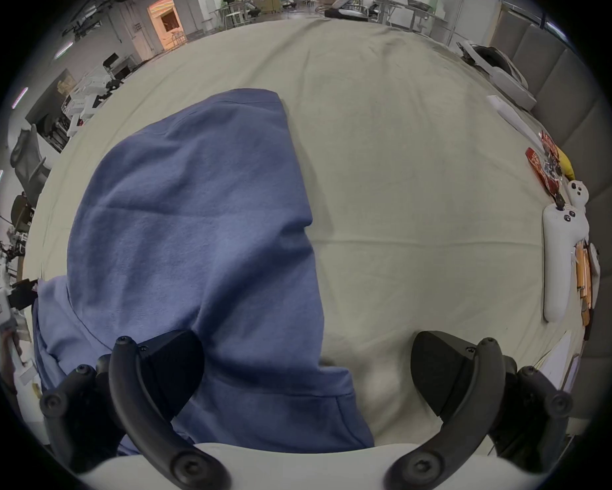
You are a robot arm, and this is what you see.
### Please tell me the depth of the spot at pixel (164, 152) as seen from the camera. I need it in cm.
The depth is 8.4 centimeters.

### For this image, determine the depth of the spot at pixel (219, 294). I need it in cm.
It's about 6.5 centimeters away.

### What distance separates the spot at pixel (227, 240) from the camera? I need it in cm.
Estimated at 7.2 centimeters.

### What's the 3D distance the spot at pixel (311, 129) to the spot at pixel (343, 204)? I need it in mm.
Close to 55 millimeters.

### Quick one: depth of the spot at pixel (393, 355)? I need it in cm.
Looks like 7.4 centimeters.

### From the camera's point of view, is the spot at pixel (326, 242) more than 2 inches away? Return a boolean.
true

